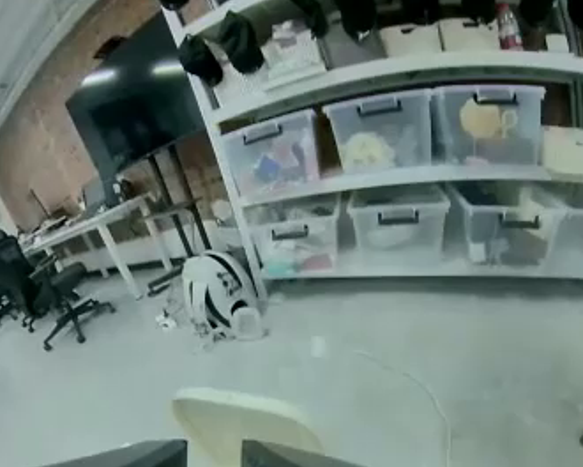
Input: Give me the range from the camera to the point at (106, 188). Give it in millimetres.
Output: Maybe 2008 mm.
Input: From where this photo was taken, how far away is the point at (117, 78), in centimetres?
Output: 141.0 cm or so.
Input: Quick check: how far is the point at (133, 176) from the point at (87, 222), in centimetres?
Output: Looks like 61.4 cm.
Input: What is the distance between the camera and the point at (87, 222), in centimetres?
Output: Looks like 173.2 cm.
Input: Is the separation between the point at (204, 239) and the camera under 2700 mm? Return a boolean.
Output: True
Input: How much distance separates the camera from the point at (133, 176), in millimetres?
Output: That's 2150 mm.
